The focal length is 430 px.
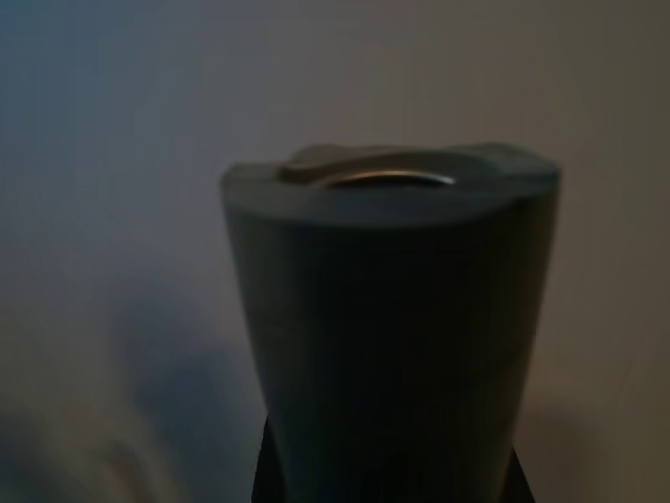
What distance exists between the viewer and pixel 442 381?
0.086m

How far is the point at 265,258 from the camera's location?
0.122 metres

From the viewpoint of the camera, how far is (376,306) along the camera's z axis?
0.282 ft

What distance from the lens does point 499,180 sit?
0.133 metres

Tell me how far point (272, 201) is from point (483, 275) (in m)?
0.064

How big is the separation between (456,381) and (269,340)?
48mm

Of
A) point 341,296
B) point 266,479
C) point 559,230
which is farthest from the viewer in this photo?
point 559,230

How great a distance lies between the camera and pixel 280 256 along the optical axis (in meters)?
0.113

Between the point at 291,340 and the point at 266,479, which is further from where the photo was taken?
the point at 291,340

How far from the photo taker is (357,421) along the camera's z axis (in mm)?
73

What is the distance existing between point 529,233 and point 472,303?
0.043 m

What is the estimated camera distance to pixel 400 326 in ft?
0.277

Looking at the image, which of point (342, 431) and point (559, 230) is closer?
point (342, 431)

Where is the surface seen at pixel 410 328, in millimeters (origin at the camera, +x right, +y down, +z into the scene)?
(15, 16, 85)

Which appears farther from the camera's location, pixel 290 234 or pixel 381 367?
pixel 290 234

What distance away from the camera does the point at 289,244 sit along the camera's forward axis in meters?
0.108

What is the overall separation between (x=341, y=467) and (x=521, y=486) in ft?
0.124

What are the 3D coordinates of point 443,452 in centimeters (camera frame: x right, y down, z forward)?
(1.9, 3.6, 7.3)

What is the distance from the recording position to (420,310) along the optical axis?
3.48 inches

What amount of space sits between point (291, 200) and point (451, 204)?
1.68 inches

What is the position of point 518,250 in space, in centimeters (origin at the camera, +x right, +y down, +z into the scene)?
(6.0, 0.1, 13.8)

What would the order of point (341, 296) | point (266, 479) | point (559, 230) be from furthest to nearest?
point (559, 230) > point (341, 296) > point (266, 479)
